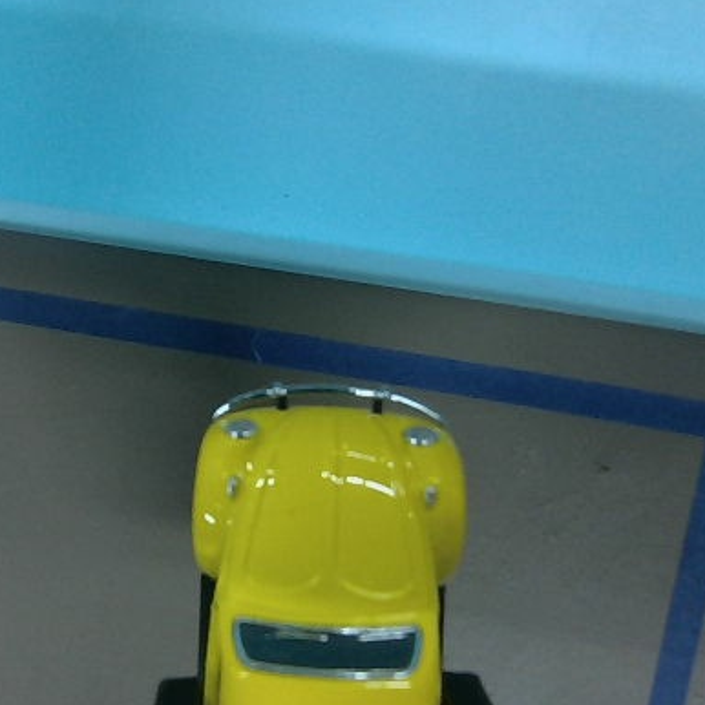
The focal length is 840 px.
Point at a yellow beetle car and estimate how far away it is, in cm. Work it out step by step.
Location: (329, 490)
Edge pixels: (209, 620), (441, 620)
Apparent size = 441 - 209 = 232 px
Actual size: about 3.8 cm
Distance = focal length * actual size / apparent size = 840 * 3.8 / 232 = 13.8 cm
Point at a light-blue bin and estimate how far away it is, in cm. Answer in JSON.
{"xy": [568, 145], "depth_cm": 23.6}
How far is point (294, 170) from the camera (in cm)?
24.3
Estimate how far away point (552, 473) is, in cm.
24.6
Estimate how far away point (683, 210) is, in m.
0.234
